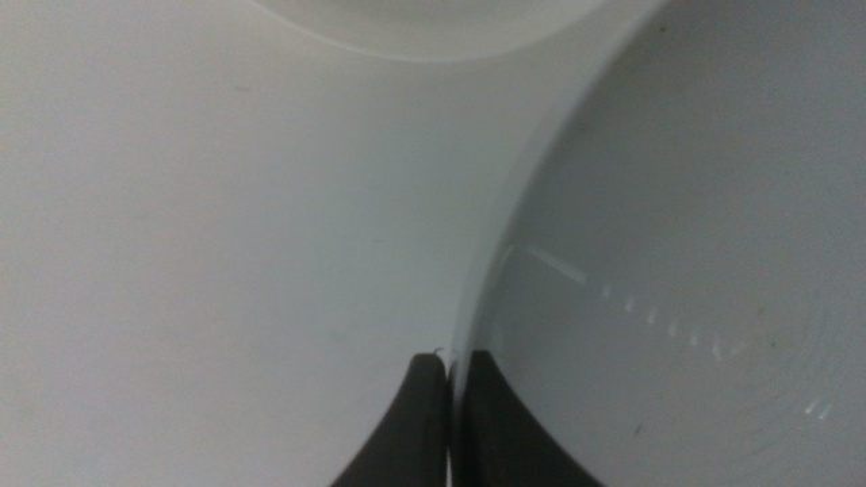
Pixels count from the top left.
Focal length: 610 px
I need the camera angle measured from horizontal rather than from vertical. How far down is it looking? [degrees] 79
